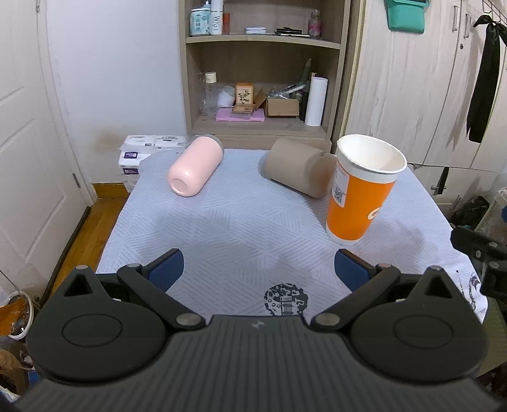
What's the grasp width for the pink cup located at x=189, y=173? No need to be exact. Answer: Approximately 59 mm.
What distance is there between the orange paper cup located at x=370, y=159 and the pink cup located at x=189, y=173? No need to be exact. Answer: Approximately 253 mm.
